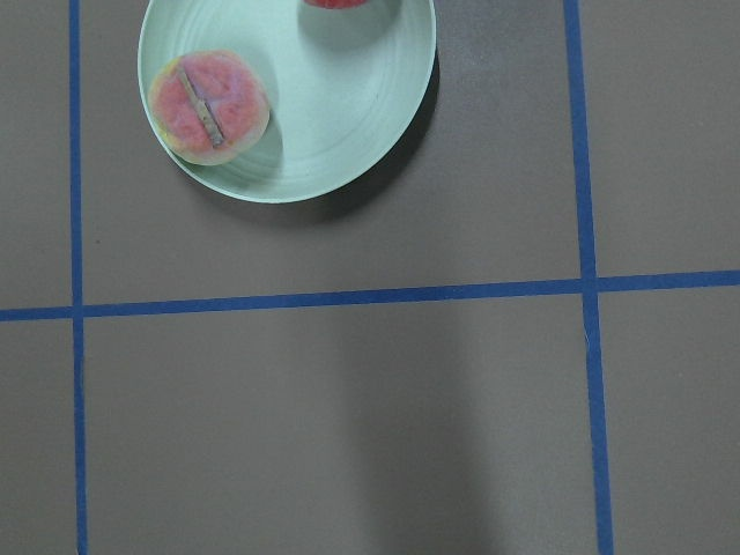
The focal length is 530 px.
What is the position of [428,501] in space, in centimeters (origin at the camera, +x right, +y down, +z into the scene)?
(4.2, 16.5, 38.9)

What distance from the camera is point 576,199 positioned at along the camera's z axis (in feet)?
1.225

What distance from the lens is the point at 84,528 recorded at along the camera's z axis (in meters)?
0.441

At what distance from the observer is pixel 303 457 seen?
40.8cm

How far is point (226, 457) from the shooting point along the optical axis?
1.376 feet

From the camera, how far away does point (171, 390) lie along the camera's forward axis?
1.410ft

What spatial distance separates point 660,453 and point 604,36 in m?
0.290

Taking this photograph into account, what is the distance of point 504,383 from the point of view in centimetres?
38.0

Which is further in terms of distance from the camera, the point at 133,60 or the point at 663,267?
the point at 133,60

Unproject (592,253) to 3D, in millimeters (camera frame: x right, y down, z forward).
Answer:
(154, -15, 370)

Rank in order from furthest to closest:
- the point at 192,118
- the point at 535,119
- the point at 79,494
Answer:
the point at 79,494, the point at 535,119, the point at 192,118

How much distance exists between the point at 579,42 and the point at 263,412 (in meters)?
0.358

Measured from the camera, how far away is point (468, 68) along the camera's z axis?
0.390 m

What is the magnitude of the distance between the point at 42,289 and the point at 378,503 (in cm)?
33.3

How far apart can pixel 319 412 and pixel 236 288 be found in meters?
0.116

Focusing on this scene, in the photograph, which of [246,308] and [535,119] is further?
[246,308]

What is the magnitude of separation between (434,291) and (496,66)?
169 mm

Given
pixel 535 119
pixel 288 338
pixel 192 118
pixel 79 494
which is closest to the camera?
pixel 192 118

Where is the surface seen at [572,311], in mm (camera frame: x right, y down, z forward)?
(141, 25, 372)

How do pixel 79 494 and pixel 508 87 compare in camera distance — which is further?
pixel 79 494

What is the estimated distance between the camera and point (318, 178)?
0.394 meters

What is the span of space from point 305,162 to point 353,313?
0.394ft

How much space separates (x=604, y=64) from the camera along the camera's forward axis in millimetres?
372
